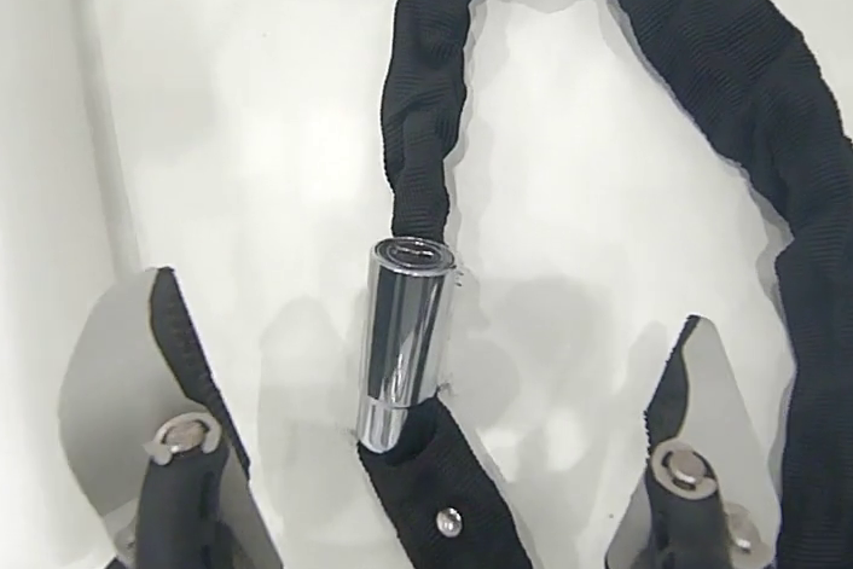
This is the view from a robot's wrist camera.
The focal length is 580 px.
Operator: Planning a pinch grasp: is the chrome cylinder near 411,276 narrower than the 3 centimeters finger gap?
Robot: yes
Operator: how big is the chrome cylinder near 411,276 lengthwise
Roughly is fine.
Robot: about 5 centimeters
